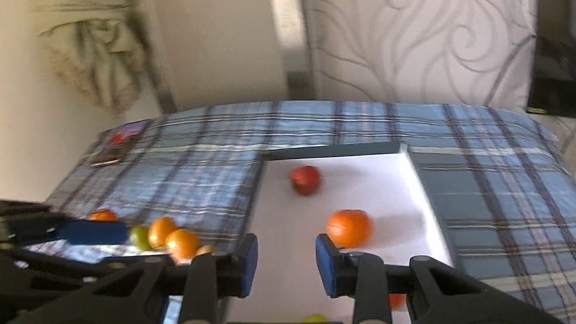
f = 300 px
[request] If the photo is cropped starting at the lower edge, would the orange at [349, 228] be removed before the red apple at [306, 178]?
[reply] Yes.
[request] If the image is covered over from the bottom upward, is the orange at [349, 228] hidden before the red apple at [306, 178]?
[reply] Yes.
